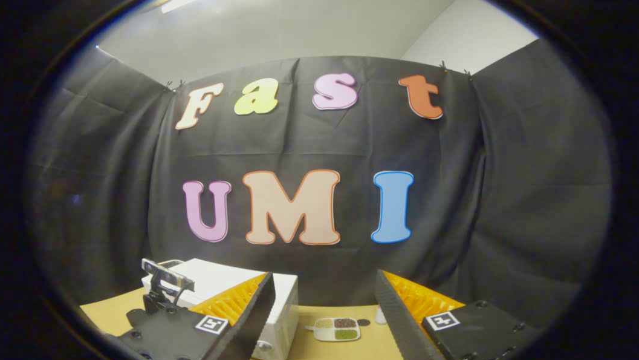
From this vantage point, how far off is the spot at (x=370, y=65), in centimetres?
Looks like 79.3 cm.

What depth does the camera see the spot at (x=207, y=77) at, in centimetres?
Depth: 89.7 cm.

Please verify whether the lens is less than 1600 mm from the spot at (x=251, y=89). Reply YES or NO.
YES

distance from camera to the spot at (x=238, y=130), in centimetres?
Somewhere near 78.4 cm.

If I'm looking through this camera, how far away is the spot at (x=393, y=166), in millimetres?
Close to 698 mm.

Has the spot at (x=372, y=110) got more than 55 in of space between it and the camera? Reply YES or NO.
NO

